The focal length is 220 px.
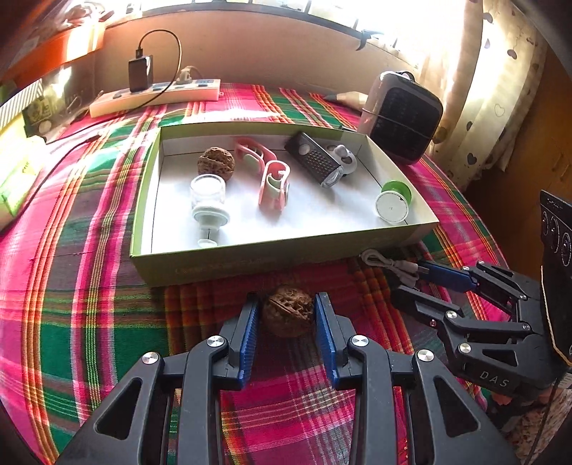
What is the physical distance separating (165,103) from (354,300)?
39.4cm

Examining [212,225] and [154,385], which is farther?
[212,225]

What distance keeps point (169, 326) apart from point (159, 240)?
0.060 m

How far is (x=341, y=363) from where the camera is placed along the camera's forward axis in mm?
70

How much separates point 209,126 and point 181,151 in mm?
38

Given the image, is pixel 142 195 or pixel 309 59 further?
pixel 309 59

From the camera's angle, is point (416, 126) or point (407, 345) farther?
point (416, 126)

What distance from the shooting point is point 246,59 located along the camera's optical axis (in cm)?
39.3

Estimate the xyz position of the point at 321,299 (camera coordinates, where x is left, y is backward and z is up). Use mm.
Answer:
(-18, -110, -29)

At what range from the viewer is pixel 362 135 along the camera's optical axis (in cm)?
24.1

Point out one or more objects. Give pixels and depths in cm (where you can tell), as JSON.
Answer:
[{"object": "walnut", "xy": [289, 310], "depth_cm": 10.6}, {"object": "open box", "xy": [229, 259], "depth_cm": 11.3}, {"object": "plaid-cloth counter", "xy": [89, 286]}]

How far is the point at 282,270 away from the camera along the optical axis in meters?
0.146

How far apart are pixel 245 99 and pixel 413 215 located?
1.110 ft

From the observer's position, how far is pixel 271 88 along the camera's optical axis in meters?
0.412

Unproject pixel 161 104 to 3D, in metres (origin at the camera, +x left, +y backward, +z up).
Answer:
(0.210, -0.275, 0.234)

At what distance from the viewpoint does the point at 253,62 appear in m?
0.402

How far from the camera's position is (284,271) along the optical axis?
14.5 cm

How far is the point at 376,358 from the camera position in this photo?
6.7 centimetres
